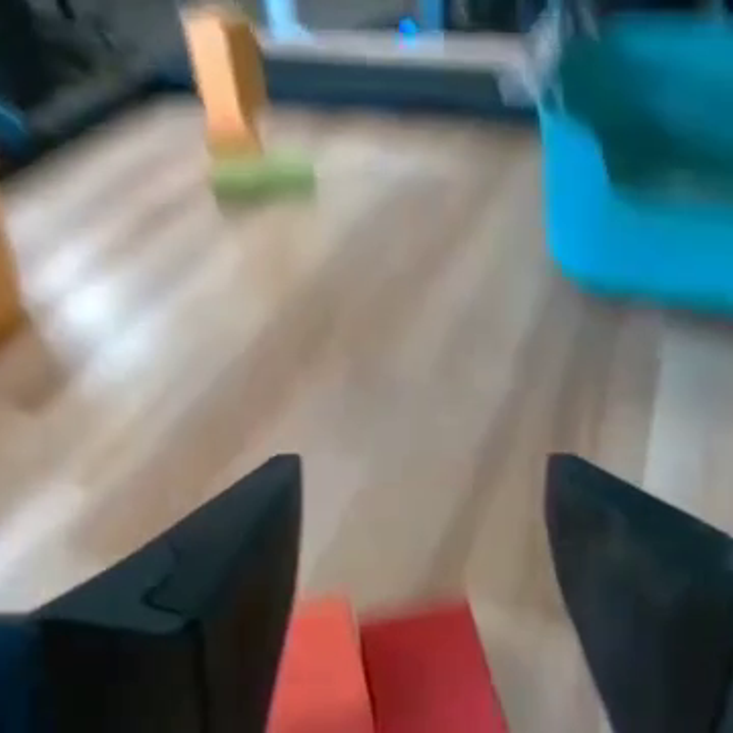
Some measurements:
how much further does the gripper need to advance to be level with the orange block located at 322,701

0.013 metres.

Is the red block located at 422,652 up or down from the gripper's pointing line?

Down.

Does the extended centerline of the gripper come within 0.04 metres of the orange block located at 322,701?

No.

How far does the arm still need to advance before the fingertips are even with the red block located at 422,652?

0.034 metres.

